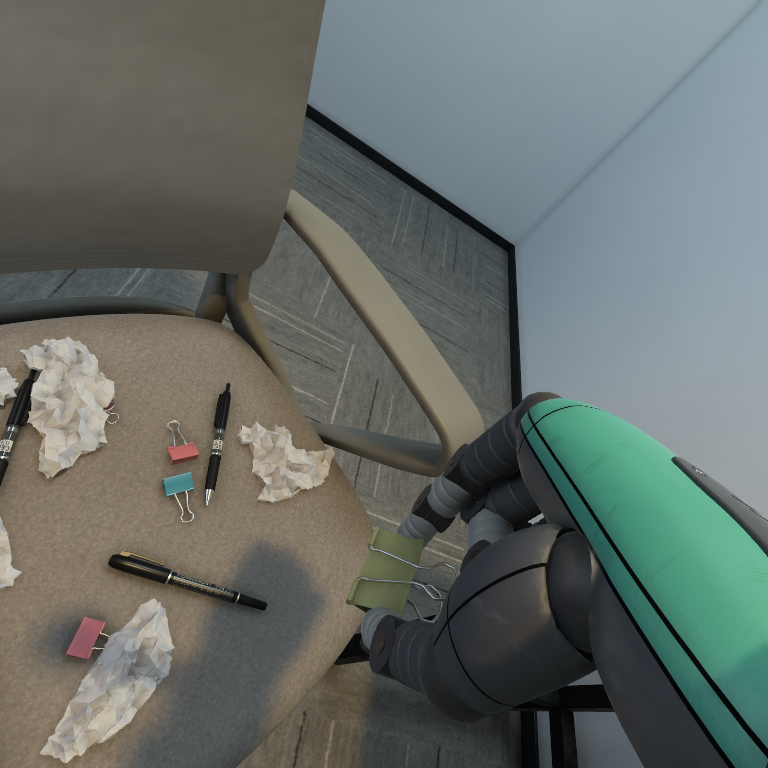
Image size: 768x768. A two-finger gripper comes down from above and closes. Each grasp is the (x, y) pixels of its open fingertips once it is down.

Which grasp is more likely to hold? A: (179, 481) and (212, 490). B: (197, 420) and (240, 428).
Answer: B

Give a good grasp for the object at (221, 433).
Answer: [[205, 426], [233, 428]]

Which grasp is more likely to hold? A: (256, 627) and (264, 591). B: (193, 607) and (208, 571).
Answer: B

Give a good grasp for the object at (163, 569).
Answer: [[182, 604], [198, 566]]

